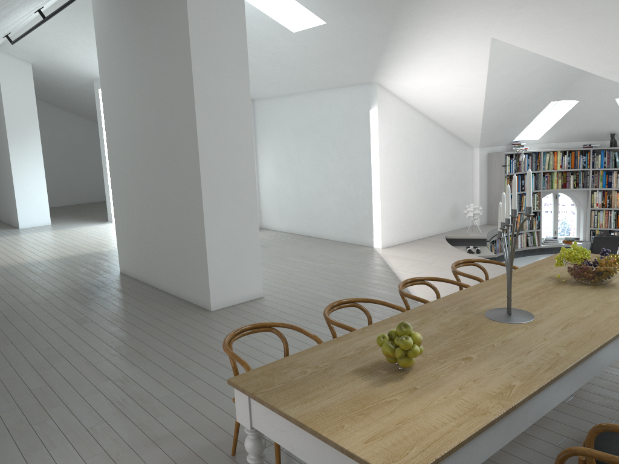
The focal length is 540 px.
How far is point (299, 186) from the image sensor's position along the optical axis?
10.0 metres

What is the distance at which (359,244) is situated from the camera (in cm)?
899

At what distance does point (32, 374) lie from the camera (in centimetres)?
449

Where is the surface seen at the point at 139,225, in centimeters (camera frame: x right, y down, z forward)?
(-226, 13, 713)

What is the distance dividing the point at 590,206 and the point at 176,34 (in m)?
8.49

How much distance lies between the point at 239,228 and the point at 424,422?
4.29 metres

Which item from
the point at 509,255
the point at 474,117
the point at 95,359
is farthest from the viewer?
the point at 474,117

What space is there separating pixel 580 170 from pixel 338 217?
4867 millimetres

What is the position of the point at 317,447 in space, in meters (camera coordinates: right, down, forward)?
(0.03, 0.87, 2.01)

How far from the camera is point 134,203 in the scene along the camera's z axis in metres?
7.16

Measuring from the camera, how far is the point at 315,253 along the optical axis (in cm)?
853

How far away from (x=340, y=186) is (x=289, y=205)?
152 cm

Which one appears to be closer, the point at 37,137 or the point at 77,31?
the point at 77,31

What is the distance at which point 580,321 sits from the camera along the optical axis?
9.55 ft

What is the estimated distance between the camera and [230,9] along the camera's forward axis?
18.9 ft

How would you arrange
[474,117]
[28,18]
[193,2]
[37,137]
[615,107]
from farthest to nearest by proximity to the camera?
[37,137]
[615,107]
[474,117]
[28,18]
[193,2]

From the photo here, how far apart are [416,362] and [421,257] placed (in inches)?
218

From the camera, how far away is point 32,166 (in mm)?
12759

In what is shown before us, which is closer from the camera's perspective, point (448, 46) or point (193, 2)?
point (193, 2)

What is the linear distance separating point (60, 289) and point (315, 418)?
606 cm

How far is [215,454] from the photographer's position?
3223mm

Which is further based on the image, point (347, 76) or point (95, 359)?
point (347, 76)

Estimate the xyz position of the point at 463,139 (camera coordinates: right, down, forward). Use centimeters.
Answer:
(282, -139, 977)
